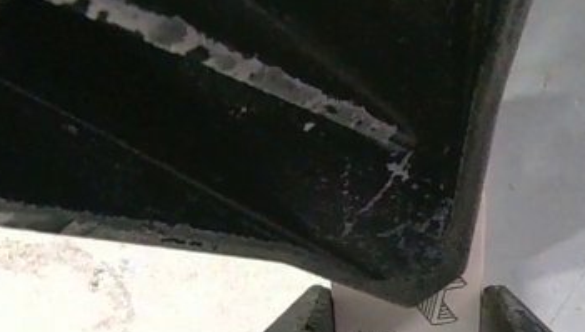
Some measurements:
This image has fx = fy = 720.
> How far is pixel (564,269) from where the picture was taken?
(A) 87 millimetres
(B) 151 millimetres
B
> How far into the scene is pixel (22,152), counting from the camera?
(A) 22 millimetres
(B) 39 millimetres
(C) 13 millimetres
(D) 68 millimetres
D
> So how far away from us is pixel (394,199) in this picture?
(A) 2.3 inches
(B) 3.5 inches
B
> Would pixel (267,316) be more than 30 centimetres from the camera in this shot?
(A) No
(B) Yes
A
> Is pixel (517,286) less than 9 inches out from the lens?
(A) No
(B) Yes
B
